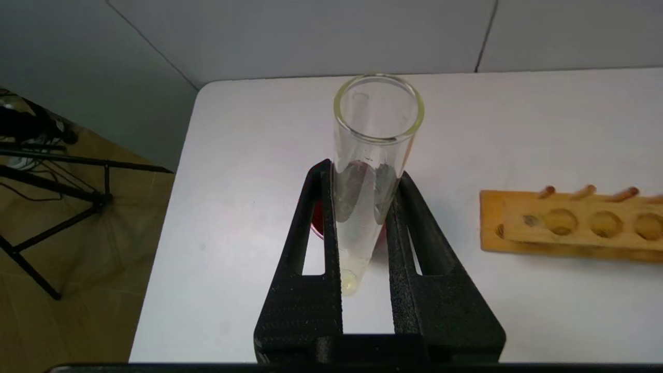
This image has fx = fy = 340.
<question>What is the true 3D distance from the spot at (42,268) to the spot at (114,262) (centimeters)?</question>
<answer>38.1 centimeters</answer>
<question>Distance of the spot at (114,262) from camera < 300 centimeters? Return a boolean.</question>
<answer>true</answer>
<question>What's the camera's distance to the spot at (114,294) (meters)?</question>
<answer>1.326 meters</answer>
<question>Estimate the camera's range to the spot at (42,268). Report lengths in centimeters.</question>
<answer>145.2 centimeters</answer>
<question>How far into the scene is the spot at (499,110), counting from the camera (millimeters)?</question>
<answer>399 millimeters</answer>
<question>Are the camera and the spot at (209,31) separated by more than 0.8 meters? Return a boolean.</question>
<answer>false</answer>
